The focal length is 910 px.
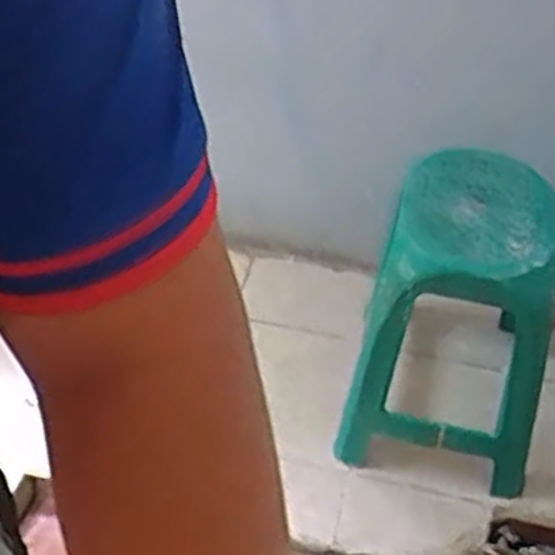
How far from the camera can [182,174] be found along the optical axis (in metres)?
0.301

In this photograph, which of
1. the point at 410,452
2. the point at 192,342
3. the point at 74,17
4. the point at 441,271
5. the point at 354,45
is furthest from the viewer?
the point at 354,45

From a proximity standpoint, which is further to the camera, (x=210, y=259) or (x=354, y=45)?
(x=354, y=45)

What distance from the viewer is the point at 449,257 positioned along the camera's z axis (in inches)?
52.48

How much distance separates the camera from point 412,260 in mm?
1387

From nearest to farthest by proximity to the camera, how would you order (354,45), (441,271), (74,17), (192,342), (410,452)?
1. (74,17)
2. (192,342)
3. (441,271)
4. (410,452)
5. (354,45)

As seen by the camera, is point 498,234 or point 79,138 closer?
point 79,138

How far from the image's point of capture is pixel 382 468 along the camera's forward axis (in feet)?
5.057

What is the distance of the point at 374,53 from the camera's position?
1.809 metres

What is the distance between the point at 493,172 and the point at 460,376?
473 mm

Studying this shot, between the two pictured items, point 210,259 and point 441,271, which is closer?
point 210,259

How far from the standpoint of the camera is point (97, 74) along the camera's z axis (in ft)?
0.897

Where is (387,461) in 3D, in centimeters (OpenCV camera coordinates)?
(18.4, 30.5, 154.2)

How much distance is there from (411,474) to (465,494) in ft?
0.316

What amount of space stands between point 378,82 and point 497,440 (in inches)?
30.24

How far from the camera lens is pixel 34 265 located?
0.964 feet

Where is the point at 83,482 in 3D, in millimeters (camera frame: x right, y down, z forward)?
(-68, 72, 338)

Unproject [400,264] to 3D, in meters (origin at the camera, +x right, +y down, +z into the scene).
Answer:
(0.191, -0.020, 1.403)

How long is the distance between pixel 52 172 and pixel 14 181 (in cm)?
1.1

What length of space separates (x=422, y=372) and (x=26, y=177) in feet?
5.081

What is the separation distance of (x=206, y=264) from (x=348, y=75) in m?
1.558

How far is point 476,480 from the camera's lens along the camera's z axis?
1507 mm

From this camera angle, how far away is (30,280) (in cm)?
29.7
